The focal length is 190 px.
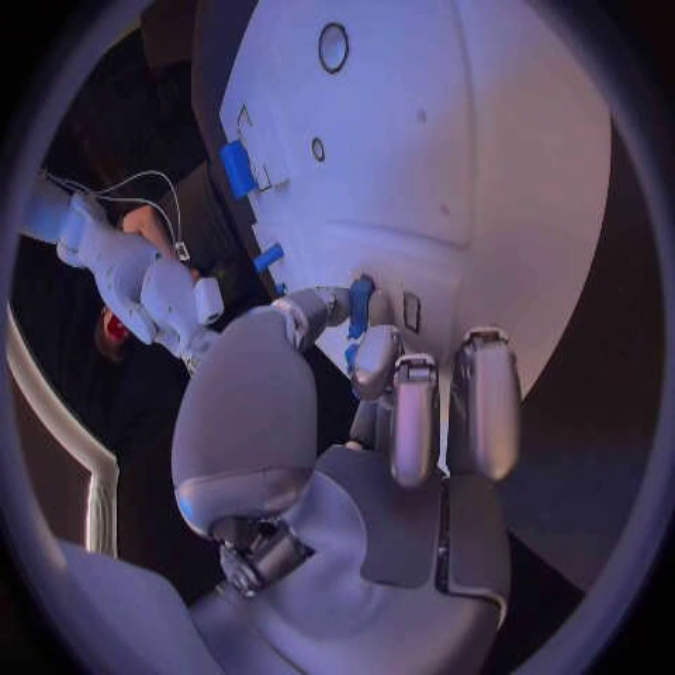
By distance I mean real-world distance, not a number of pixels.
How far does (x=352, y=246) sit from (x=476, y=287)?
0.086m

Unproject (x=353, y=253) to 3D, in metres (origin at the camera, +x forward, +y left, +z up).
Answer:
(0.132, -0.010, 0.049)

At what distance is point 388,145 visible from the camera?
0.066 m

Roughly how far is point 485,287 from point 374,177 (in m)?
0.068

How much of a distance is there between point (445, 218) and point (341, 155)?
6.6 centimetres

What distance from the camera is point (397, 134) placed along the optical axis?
60 millimetres

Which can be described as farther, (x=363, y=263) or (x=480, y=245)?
(x=363, y=263)

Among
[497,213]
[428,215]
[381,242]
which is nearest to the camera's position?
[497,213]

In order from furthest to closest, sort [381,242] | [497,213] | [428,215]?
[381,242] → [428,215] → [497,213]

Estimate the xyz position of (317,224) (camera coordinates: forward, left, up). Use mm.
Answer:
(150, 20, 78)

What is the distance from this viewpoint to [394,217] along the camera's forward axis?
8.7 centimetres

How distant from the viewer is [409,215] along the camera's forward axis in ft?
0.259

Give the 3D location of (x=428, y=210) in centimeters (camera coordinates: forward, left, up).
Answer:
(7.0, -3.8, 4.5)

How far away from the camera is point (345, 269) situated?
152mm

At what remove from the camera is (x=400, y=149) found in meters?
0.063

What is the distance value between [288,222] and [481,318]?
19.6cm

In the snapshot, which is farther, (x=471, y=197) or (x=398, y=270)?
(x=398, y=270)

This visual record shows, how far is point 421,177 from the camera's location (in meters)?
0.064

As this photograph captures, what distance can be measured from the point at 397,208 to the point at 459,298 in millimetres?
47

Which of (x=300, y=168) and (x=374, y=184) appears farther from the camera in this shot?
(x=300, y=168)

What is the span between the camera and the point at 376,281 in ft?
0.419

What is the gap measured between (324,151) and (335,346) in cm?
23.2

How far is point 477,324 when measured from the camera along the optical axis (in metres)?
0.079
